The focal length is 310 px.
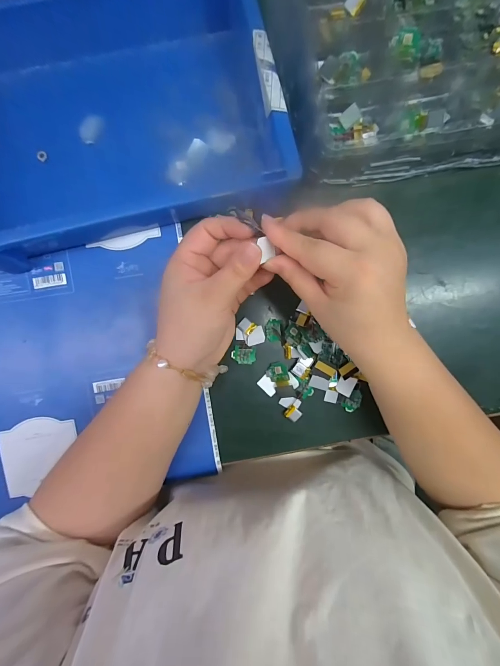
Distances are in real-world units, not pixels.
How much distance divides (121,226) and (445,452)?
37.1 cm

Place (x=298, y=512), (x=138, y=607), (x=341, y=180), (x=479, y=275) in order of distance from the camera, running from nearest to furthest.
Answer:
(x=138, y=607)
(x=298, y=512)
(x=341, y=180)
(x=479, y=275)

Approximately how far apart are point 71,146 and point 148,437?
28.9cm

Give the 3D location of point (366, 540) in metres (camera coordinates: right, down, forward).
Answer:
(0.079, 0.141, 0.209)

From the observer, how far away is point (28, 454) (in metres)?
0.325

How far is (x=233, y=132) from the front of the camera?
31.4 cm

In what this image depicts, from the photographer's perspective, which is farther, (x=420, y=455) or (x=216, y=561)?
(x=420, y=455)

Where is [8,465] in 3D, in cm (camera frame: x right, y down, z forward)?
(-24.8, 13.7, 31.8)

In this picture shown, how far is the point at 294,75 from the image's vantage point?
11.64 inches

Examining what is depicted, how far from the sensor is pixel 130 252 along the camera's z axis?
31.9 centimetres

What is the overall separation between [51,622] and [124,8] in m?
0.510

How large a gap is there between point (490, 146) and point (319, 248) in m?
0.251

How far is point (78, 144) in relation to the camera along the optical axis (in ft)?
1.001

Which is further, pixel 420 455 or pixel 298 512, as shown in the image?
pixel 420 455

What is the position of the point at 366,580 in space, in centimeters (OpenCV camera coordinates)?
(7.1, 15.0, 18.8)

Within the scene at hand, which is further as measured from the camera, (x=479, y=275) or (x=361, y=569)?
(x=479, y=275)

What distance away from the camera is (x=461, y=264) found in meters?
0.344

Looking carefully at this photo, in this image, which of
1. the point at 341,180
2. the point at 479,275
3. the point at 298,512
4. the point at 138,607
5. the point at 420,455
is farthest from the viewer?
the point at 479,275

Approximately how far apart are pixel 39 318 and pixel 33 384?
0.225ft

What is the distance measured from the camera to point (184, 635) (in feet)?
0.531

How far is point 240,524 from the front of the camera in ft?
0.721

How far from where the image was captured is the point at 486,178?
0.342 m

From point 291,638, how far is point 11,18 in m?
0.542
